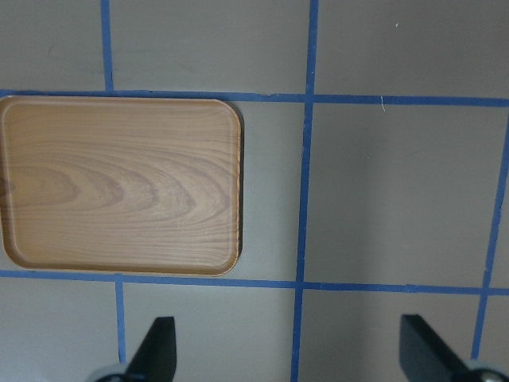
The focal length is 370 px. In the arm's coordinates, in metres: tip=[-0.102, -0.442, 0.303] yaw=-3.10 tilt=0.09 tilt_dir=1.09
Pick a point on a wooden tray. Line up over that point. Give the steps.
Wooden tray: at (120, 184)
Where the gripper would land: (277, 193)
Gap right in the picture ≈ -0.200 m
Gap up in the picture ≈ 0.013 m
Picture right, in the arm's axes = (cos(yaw), sin(yaw)) = (cos(-3.10), sin(-3.10)) = (-0.999, -0.042)
Picture up, in the arm's axes = (-sin(yaw), cos(yaw)) = (0.042, -0.999)
Move = gap right × picture right + gap up × picture up = -0.200 × (-0.999, -0.042) + 0.013 × (0.042, -0.999) = (0.200, -0.005) m
Target = tip + move = (-0.102, -0.442) + (0.200, -0.005) = (0.098, -0.447) m
Distance to move = √(0.200² + (-0.005)²) = 0.200 m
Lined up before moving (within 0.02 m)? 0.200 ≥ 0.02, so no
